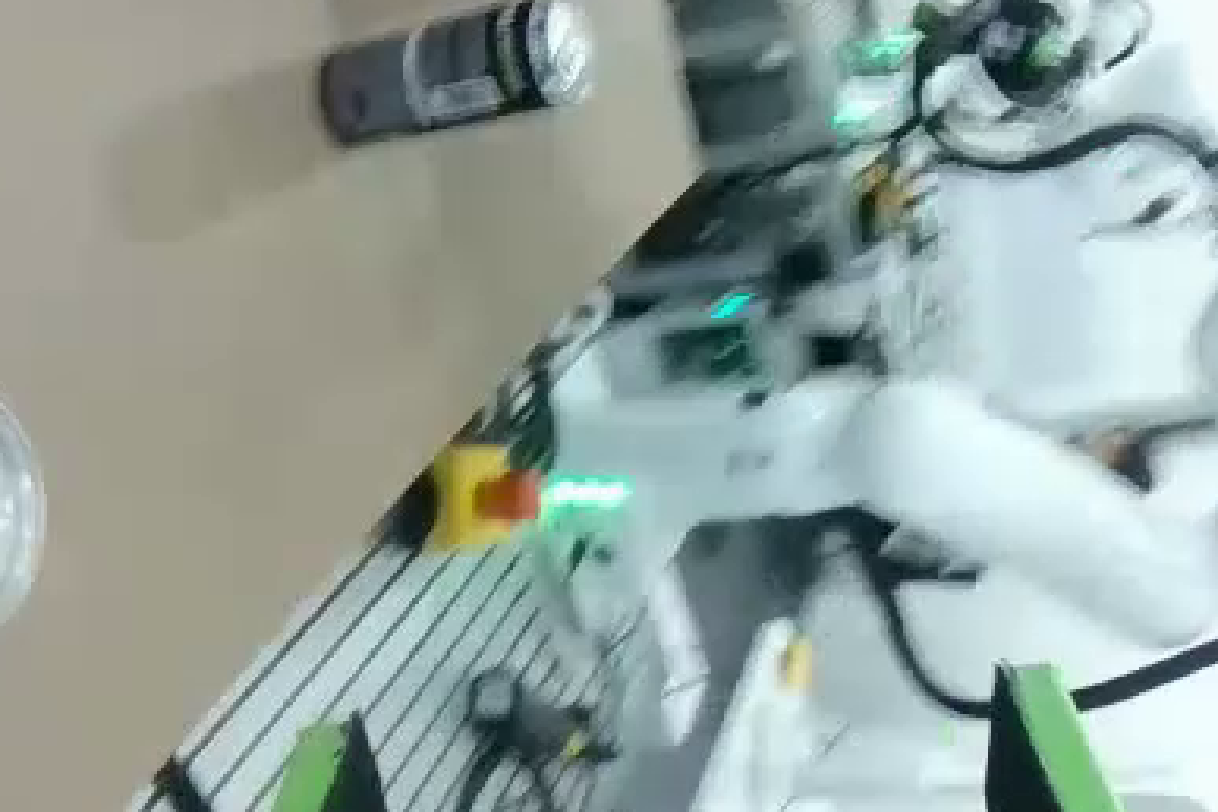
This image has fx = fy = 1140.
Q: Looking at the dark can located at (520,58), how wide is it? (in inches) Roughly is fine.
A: 2 in.
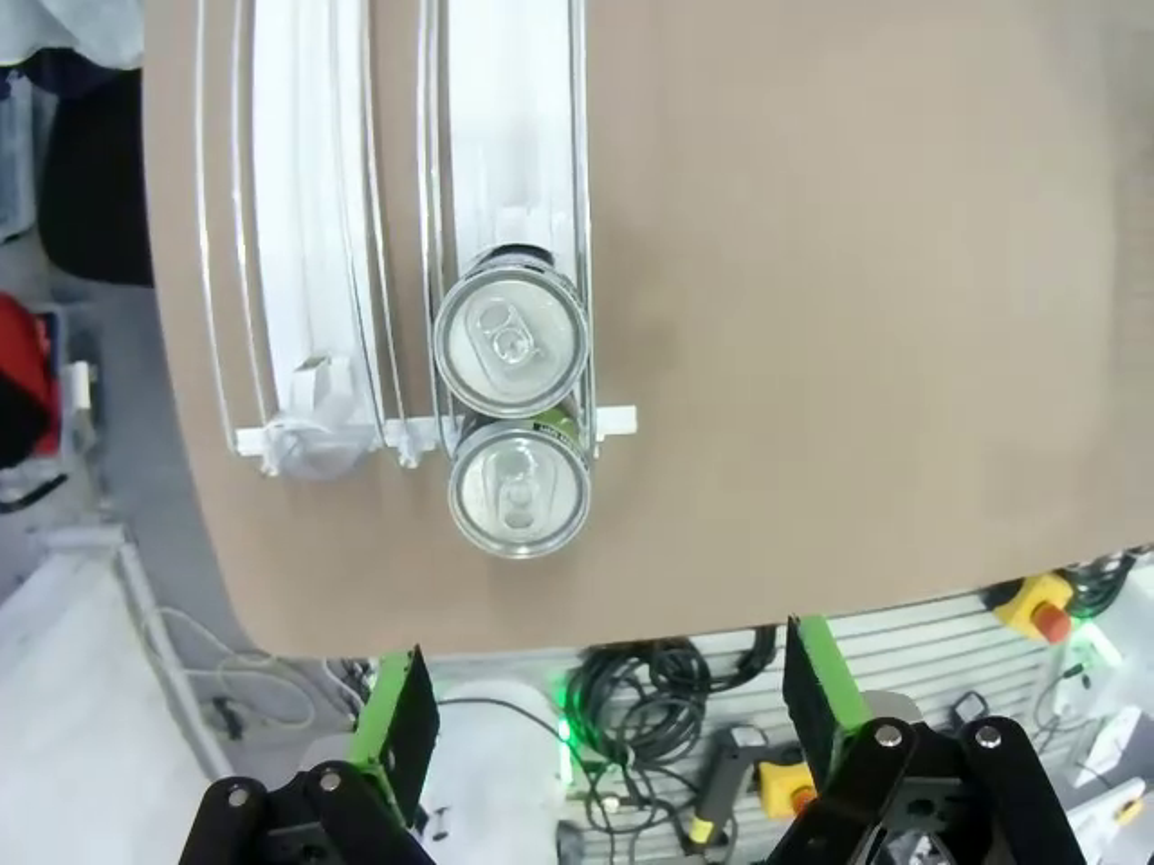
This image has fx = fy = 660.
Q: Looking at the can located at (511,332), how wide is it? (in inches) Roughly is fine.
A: 2 in.
